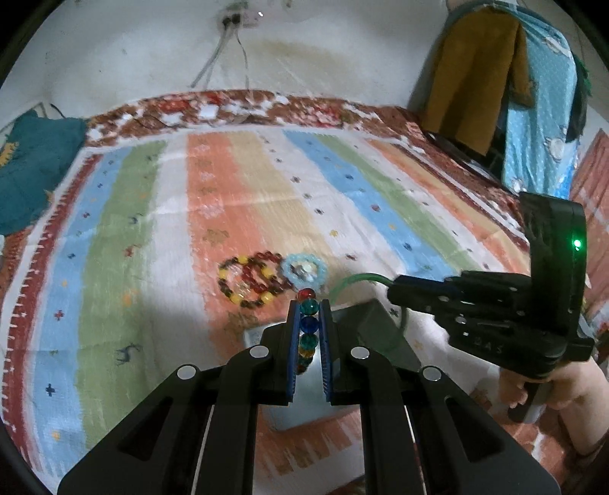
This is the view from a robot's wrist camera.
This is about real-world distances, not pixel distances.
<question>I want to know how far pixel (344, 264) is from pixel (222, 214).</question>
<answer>217 millimeters</answer>
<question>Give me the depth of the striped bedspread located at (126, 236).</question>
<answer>291 millimeters</answer>
